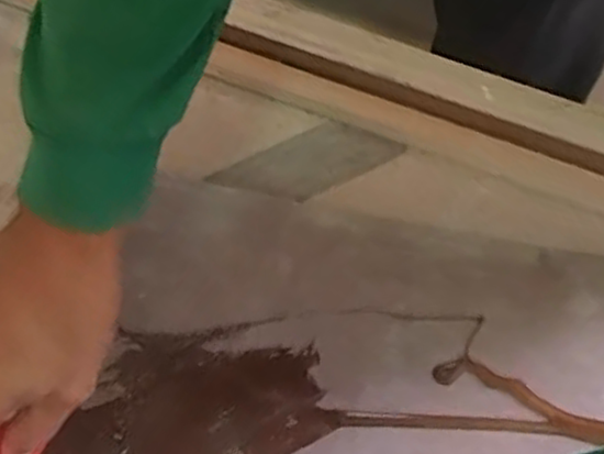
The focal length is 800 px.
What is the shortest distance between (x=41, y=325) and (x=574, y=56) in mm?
533

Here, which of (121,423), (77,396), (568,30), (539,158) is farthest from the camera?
(568,30)

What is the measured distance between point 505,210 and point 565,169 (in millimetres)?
55

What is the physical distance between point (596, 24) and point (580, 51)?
0.081ft

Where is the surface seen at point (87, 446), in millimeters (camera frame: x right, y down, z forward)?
(-130, 133, 477)

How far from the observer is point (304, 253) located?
0.547m

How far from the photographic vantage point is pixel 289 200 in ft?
1.861

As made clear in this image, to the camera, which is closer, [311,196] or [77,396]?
[77,396]

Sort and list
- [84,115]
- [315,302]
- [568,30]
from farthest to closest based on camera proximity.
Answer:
[568,30]
[315,302]
[84,115]

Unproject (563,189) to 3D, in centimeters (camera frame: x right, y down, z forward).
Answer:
(19.2, -2.7, 59.0)

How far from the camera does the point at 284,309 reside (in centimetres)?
52.8

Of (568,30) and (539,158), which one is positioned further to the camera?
(568,30)

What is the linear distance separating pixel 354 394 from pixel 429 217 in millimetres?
148

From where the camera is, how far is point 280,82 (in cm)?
60.5

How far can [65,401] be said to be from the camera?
15.57 inches

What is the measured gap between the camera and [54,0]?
0.346 meters

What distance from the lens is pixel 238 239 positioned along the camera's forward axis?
1.776ft

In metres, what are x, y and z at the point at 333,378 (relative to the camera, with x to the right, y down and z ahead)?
(0.020, 0.098, 0.512)

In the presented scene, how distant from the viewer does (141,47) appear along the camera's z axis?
34.2 centimetres

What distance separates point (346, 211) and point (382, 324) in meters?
0.090

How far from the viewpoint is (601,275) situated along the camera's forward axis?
1.829 feet

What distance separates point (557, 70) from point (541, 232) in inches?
7.68

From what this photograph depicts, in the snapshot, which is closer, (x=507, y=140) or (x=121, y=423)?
(x=121, y=423)
